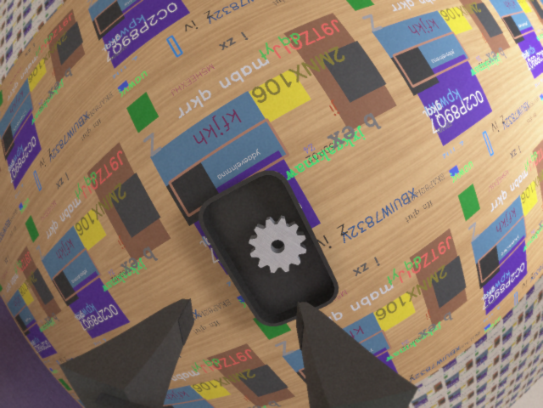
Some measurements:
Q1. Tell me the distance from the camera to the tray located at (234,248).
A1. Its depth is about 25.4 cm.

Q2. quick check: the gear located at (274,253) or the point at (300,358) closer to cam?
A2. The gear located at (274,253) is closer.

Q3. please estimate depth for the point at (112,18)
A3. Close to 22.1 cm.

